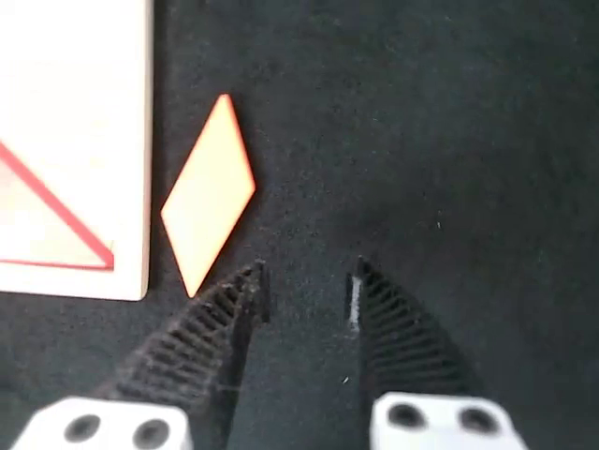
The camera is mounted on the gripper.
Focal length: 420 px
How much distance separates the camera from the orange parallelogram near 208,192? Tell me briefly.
0.153 m, roughly.
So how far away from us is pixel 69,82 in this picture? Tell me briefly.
0.151 m, roughly.
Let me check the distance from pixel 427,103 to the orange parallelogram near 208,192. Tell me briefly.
~0.088 m
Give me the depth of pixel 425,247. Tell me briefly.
Depth: 0.170 m.
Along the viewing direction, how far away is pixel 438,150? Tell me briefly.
I'd say 0.163 m.
